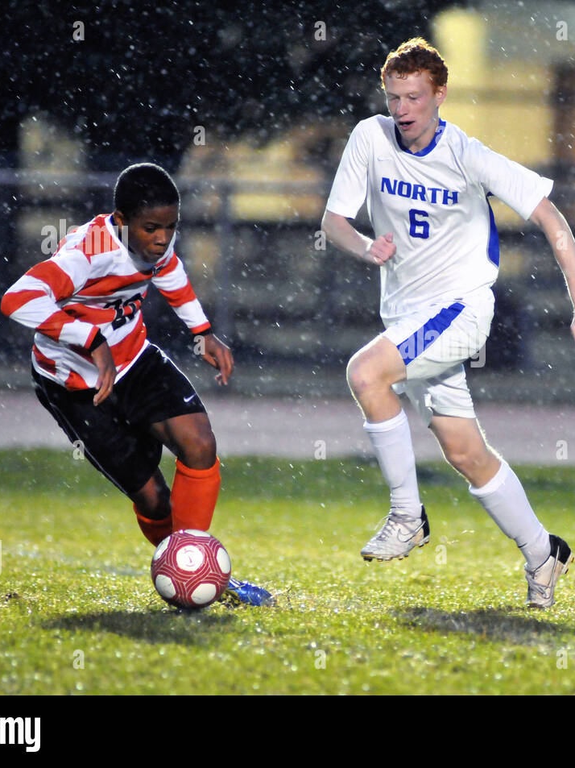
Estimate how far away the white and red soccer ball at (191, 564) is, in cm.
827.3
